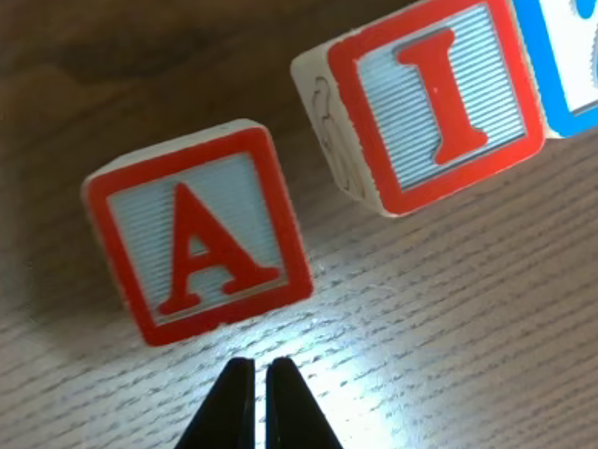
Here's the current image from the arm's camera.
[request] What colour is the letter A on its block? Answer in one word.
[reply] Red
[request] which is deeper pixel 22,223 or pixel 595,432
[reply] Pixel 595,432, it's more distant.
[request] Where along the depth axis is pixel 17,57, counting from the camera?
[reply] Estimated at 0.092 meters.
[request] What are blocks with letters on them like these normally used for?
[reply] They are toys that children stack and use to learn letters.
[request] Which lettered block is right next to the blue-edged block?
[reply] The block with the letter I
